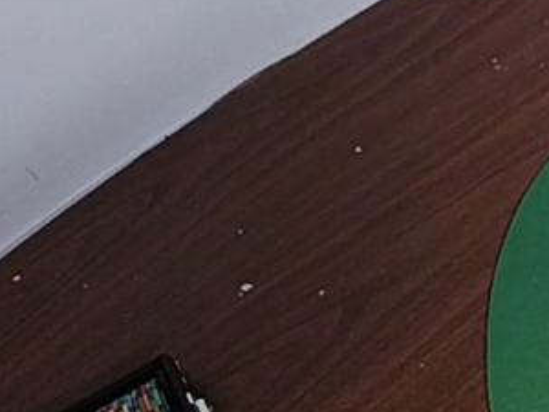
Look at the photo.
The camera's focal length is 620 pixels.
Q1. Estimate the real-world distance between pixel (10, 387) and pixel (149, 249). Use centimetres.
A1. 15.8 cm

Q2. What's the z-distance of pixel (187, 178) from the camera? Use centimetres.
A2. 50.7 cm

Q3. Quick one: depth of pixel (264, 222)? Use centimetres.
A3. 46.0 cm

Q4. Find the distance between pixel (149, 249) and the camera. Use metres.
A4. 0.478 m

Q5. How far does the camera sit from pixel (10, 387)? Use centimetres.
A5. 44.3 cm

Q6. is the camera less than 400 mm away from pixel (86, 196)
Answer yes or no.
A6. No

